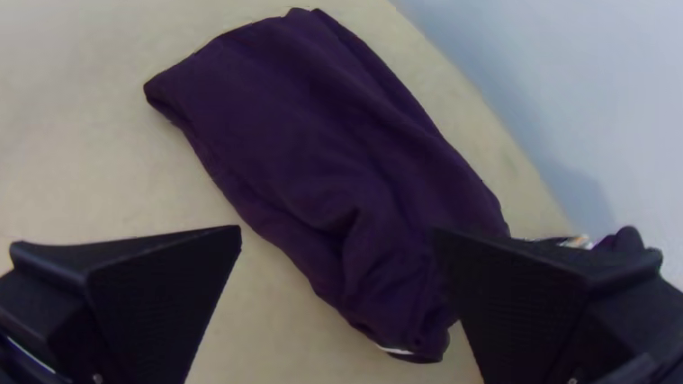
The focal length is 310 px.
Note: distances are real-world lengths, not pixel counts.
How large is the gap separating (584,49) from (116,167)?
482mm

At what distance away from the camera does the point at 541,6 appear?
25.3cm

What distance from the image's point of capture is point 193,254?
0.075 m

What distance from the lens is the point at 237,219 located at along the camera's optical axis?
20.8 centimetres

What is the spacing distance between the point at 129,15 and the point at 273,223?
0.230 meters

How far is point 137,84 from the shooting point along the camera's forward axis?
0.634 ft

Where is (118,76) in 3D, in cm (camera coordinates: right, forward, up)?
(-17.9, 18.6, 8.6)

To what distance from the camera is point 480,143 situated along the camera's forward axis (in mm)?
331

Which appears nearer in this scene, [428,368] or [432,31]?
[428,368]

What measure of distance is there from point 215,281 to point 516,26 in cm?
39.3

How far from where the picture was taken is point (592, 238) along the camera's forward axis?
0.433 meters

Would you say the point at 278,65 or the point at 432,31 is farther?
the point at 432,31

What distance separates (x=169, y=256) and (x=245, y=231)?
0.146 m

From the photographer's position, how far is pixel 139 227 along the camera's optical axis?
0.585 feet

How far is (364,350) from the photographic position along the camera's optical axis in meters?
0.223

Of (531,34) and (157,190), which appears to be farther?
(531,34)

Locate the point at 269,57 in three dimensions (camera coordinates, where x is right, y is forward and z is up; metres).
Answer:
(-0.048, 0.185, 0.088)
